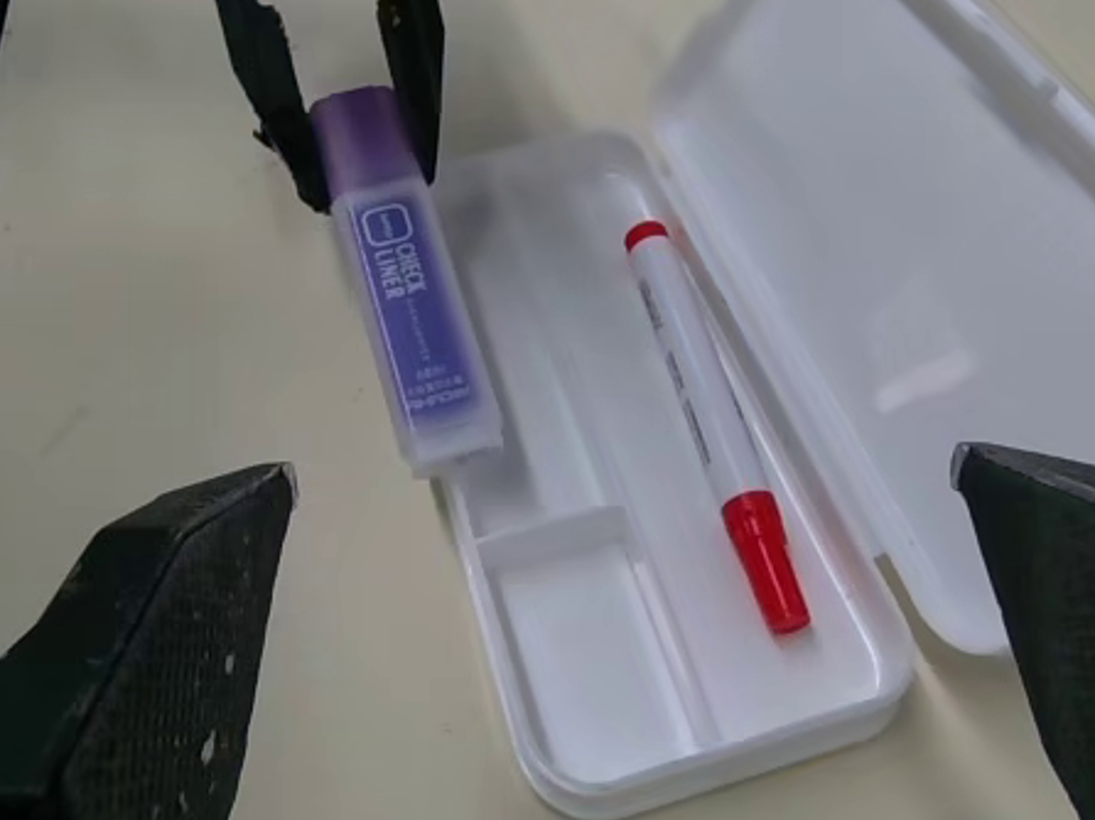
Find the true width of the purple marker near [381, 205]. Tell me briefly.
=> Roughly 24 mm.
How far does the purple marker near [381, 205] sit from the red marker near [720, 430]? Tell me briefly.
=> Just about 106 mm.
What's the distance to the purple marker near [381, 205] from the camera position? Tell me briefly.
=> Maybe 252 mm.
